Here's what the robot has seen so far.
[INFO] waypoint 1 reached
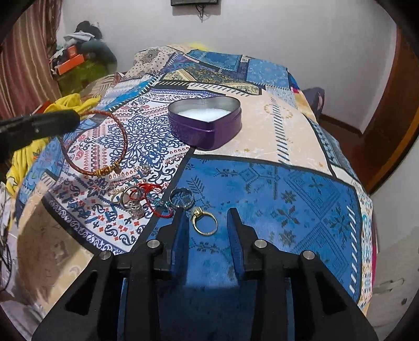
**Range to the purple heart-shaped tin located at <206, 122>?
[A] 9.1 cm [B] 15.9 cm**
B

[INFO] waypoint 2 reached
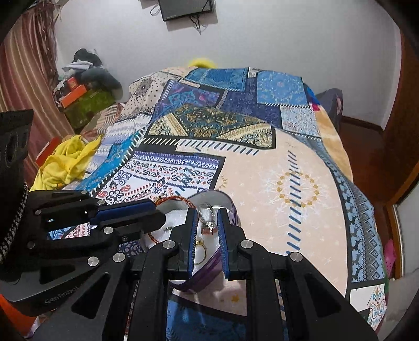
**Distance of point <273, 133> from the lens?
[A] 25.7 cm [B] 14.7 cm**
A

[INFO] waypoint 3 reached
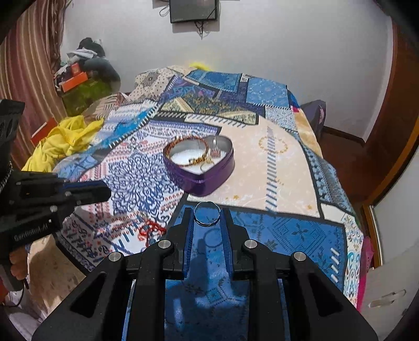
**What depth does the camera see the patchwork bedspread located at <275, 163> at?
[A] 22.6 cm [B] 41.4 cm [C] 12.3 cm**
A

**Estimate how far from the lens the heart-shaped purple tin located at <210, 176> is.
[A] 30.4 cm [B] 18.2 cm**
B

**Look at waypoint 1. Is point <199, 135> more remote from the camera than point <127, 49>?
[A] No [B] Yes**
A

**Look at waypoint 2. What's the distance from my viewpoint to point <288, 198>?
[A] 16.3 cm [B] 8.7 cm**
A

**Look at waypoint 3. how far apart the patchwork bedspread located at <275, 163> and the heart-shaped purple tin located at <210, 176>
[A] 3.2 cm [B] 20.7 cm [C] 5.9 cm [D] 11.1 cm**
D

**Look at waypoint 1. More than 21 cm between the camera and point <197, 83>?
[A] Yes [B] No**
A

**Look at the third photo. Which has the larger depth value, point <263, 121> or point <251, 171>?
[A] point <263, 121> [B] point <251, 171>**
A

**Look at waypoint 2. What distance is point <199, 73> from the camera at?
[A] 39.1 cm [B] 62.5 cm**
B

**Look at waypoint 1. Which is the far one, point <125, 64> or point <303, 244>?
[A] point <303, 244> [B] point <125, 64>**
B

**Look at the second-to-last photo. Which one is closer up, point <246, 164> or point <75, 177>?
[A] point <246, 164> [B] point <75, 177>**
A

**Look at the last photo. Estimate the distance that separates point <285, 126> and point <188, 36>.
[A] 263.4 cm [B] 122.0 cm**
B

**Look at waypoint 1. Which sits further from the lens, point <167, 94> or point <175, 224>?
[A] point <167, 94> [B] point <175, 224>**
A

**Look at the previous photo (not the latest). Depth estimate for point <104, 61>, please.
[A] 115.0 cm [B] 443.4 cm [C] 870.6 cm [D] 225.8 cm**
A

